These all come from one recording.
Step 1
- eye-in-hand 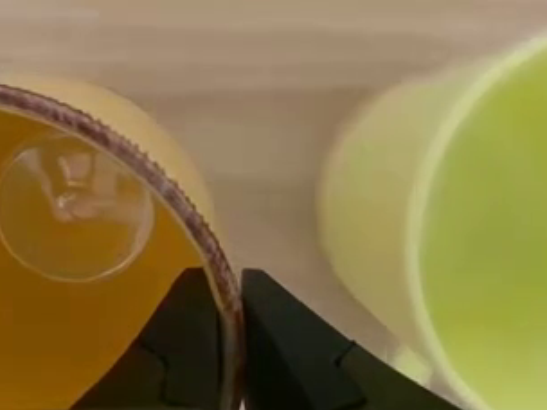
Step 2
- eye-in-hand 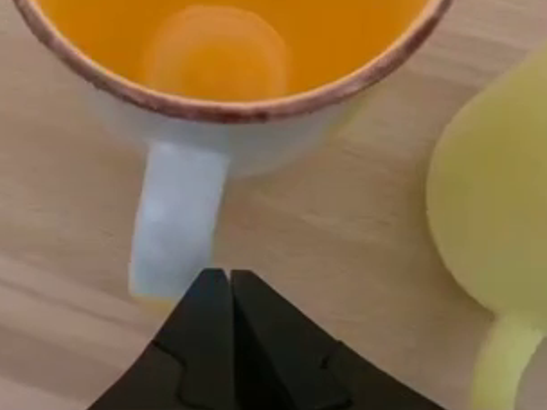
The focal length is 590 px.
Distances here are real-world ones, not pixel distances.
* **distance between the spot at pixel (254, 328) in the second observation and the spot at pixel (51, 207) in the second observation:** 5.3 in.
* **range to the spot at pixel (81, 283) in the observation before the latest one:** 6.1 in.
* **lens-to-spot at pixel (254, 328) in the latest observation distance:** 3.2 in.
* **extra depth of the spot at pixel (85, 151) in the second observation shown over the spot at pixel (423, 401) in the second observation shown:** 5.2 in.
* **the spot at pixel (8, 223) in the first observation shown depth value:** 5.9 in.
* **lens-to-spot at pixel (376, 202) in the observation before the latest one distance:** 5.5 in.
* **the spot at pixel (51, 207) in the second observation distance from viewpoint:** 7.6 in.
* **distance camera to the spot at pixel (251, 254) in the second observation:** 7.9 in.
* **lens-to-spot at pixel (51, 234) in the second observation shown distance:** 7.5 in.
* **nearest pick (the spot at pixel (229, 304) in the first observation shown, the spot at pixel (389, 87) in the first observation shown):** The spot at pixel (229, 304) in the first observation shown.
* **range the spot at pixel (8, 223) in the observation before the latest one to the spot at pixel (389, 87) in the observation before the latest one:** 5.2 in.
